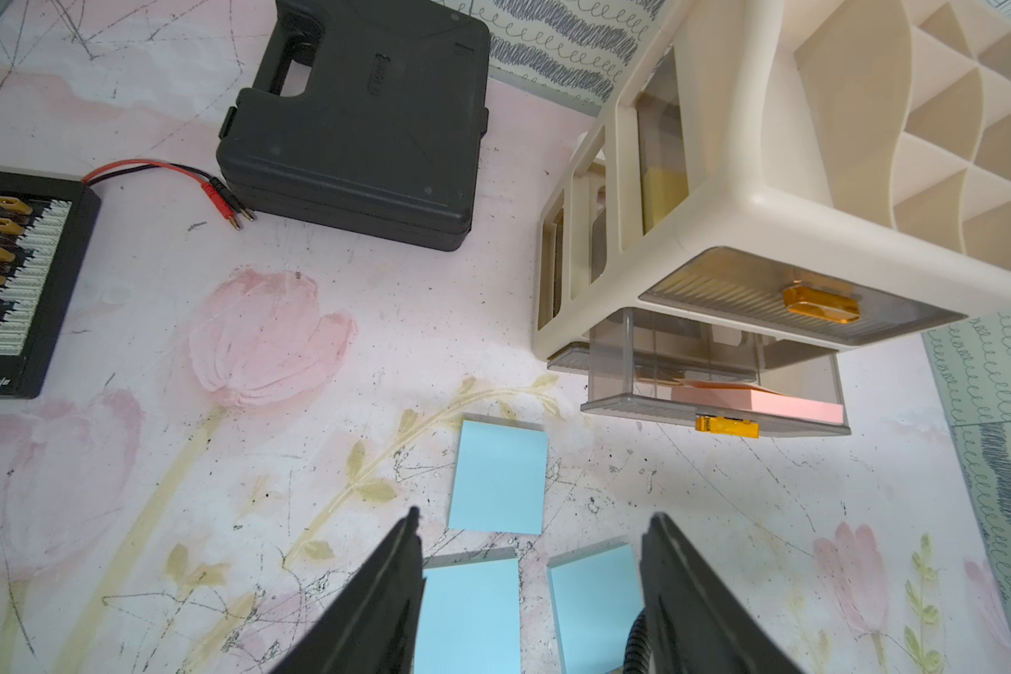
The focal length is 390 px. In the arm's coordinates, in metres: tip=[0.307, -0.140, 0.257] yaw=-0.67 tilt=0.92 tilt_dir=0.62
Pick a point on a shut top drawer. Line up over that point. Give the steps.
Shut top drawer: at (735, 294)
Where the gripper would land: (429, 508)
Gap right in the picture ~ 0.133 m
Gap up in the picture ~ 0.103 m
Picture right, in the arm's axes = (cos(yaw), sin(yaw)) = (cos(-0.67), sin(-0.67)) = (0.784, -0.621)
Picture up, in the arm's axes = (-sin(yaw), cos(yaw)) = (0.621, 0.784)
Move = gap right * picture right + gap up * picture up = 0.133 * (0.784, -0.621) + 0.103 * (0.621, 0.784) = (0.168, -0.002) m
Goal = tip + move = (0.307, -0.140) + (0.168, -0.002) = (0.475, -0.142) m
Length of the move = sqrt(0.168**2 + (-0.002)**2) = 0.168 m
Lined up already (within 0.02 m)? 0.168 >= 0.02, so no
